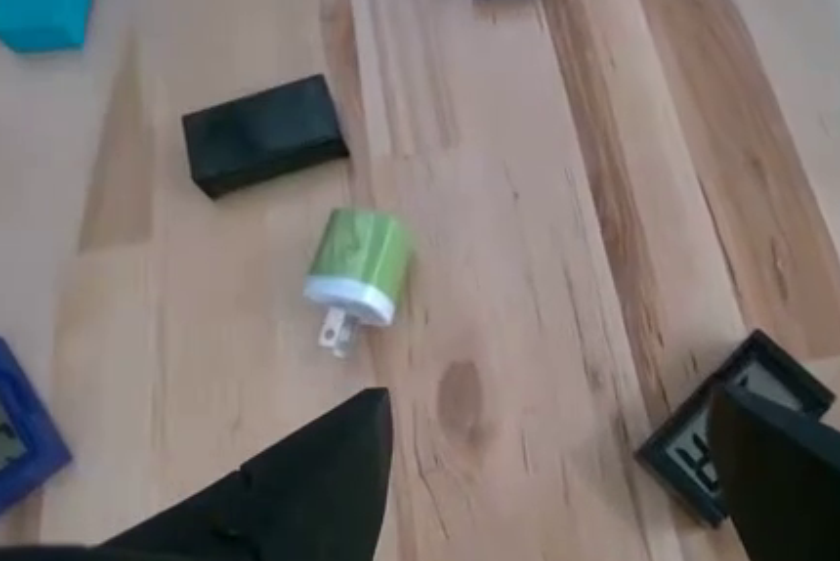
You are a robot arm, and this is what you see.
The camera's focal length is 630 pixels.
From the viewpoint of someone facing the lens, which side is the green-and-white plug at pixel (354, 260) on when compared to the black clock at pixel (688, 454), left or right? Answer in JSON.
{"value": "right"}
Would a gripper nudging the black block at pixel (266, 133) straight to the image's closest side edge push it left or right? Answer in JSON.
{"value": "left"}
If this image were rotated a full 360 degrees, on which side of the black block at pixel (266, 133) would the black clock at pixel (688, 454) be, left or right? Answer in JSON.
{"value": "right"}
